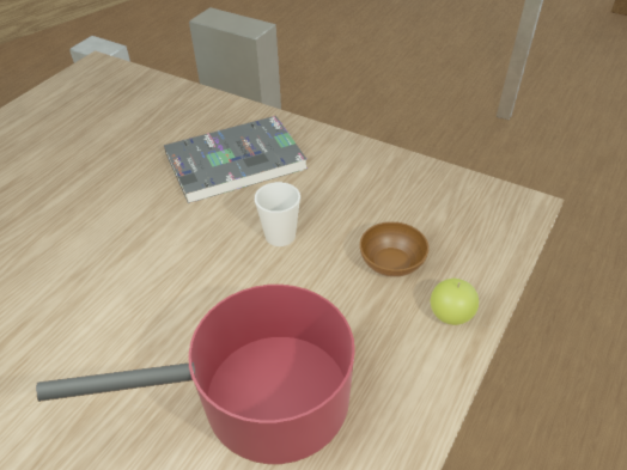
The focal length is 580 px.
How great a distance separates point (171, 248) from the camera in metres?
0.979

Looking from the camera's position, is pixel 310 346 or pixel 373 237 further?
pixel 373 237

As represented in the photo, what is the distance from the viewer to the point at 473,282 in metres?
0.914

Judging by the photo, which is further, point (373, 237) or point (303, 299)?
point (373, 237)

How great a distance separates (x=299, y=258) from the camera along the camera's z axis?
95.6 cm

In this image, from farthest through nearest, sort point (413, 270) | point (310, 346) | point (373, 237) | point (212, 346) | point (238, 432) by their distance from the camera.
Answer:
point (373, 237)
point (413, 270)
point (310, 346)
point (212, 346)
point (238, 432)

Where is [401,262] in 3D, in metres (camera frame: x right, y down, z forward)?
(0.141, 0.044, 0.942)

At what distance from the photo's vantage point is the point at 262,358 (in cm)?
81.5

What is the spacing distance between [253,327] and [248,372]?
0.063 meters

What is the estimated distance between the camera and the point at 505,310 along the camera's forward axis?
875 mm

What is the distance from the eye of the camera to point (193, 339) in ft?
2.316

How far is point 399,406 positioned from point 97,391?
37.9cm

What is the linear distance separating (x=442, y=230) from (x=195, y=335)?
48.2 centimetres

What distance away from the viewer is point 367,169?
1120 mm

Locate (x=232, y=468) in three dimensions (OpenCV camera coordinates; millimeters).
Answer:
(-100, 288, 705)

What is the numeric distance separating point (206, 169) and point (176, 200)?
81 mm

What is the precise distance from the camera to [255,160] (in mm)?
1106
